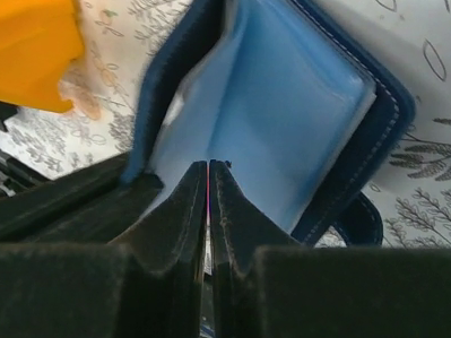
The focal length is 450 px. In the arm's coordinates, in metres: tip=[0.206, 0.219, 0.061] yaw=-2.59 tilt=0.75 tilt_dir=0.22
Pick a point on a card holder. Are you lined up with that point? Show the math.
Card holder: pixel (287, 102)
Where the gripper would land, going straight down: (222, 160)
Error right in the picture ≈ 0.017 m
Error up in the picture ≈ 0.027 m
Picture right, in the arm's axes = (cos(yaw), sin(yaw)) = (cos(-2.59), sin(-2.59)) = (-0.852, -0.524)
Picture up, in the arm's axes = (-sin(yaw), cos(yaw)) = (0.524, -0.852)
Move = error right * picture right + error up * picture up = 0.017 * (-0.852, -0.524) + 0.027 * (0.524, -0.852) = (0.000, -0.032) m
Goal = tip + move = (0.206, 0.219) + (0.000, -0.032) = (0.206, 0.187) m
Distance to move = sqrt(0.000^2 + (-0.032)^2) = 0.032 m
Lined up (within 0.02 m)? 0.032 >= 0.02, so no
